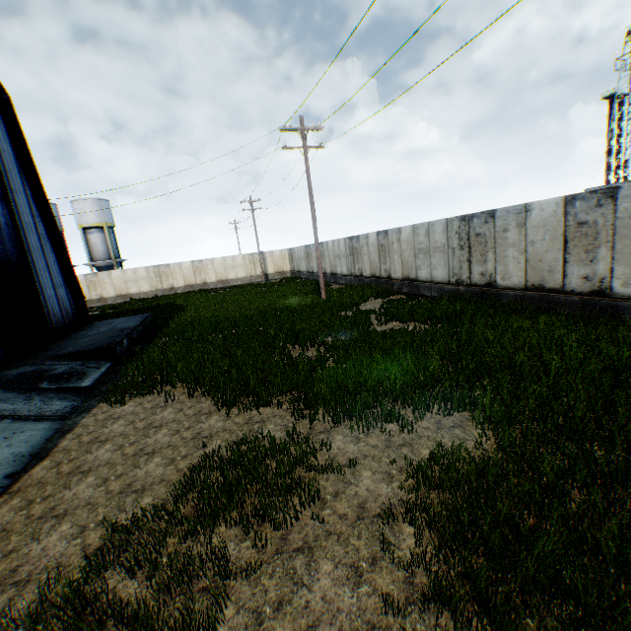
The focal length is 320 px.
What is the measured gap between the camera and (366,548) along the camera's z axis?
11.1ft

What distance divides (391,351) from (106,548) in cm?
702

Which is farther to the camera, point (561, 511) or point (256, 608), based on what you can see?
point (561, 511)

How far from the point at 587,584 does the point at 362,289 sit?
55.0 feet

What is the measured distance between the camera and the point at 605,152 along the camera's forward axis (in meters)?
64.1

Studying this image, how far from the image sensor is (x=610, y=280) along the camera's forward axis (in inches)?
340

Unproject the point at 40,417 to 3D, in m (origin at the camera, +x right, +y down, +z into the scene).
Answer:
(-6.47, 2.41, 7.44)

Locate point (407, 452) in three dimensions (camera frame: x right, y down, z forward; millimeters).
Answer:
(1410, 2088, 4824)

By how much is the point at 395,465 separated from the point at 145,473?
398 centimetres

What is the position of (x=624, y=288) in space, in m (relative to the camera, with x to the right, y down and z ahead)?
(8.21, -0.72, 8.38)

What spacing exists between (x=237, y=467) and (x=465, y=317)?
9.15m

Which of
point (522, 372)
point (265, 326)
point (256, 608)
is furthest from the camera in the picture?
point (265, 326)

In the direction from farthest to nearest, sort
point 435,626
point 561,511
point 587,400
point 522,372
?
point 522,372 > point 587,400 > point 561,511 > point 435,626

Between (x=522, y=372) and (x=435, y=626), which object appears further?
(x=522, y=372)

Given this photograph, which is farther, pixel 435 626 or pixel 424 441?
pixel 424 441

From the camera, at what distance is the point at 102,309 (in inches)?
1188

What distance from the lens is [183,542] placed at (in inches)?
147

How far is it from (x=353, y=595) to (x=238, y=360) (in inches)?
273

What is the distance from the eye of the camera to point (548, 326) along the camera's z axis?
8.28 meters

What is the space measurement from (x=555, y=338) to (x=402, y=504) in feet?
19.4

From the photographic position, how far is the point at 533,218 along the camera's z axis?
10.3 metres

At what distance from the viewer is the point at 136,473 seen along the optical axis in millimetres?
5156

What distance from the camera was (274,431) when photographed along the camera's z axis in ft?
19.2
